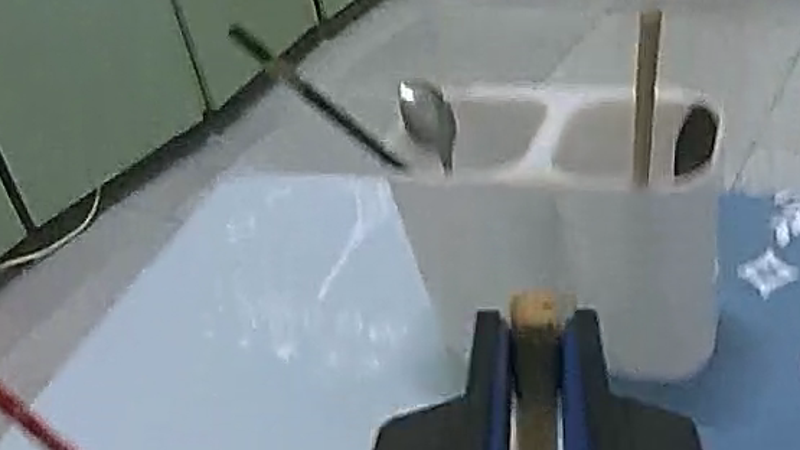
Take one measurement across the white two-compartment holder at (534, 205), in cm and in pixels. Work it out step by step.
Physical size: about 14.1 cm
Edges: (406, 229), (717, 234)
Apparent size = sqrt((717 - 406)^2 + (234 - 229)^2) = 311 px
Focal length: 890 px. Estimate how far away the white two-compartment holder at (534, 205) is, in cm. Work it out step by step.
Depth = focal length * physical size / apparent size = 890 * 14.1 / 311 = 40.4 cm
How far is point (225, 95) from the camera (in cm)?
187.2
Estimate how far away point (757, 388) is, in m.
0.397
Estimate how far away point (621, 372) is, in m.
0.420
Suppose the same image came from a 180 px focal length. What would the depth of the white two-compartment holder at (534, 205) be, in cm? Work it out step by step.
Depth = focal length * physical size / apparent size = 180 * 14.1 / 311 = 8.2 cm
